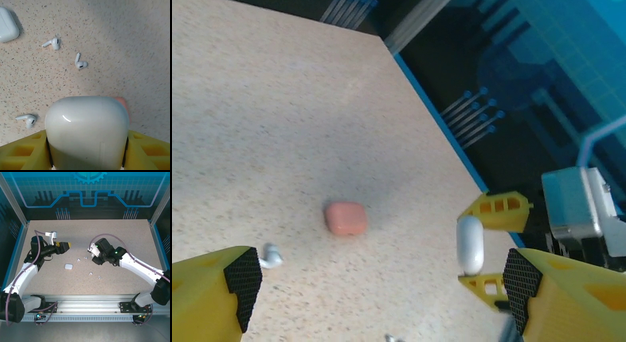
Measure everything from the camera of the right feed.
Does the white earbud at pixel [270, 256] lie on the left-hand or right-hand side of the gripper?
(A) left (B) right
(A)
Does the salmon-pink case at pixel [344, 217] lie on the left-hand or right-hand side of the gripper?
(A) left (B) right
(A)
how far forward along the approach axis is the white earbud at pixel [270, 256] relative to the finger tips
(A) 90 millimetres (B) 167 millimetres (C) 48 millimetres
(B)
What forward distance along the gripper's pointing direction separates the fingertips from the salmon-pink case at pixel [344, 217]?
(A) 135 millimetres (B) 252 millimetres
(B)
